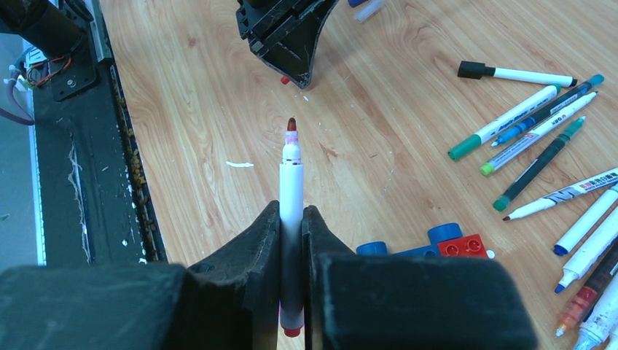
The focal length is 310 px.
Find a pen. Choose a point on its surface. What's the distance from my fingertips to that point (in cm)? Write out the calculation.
Where the fingertips would meet: at (293, 211), depth ≈ 14.9 cm
Pen: at (548, 154), depth ≈ 27.6 cm
Ahead = object depth - fingertip depth = 27.6 - 14.9 = 12.7 cm
Right of the fingertips ≈ 22.3 cm
Down from the fingertips ≈ -3.4 cm
Distance = √(ahead² + right² + down²) = √(12.7² + 22.3² + (-3.4)²) = 25.9 cm
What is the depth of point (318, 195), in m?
0.32
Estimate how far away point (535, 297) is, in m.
0.25
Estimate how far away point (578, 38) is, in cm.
31.6
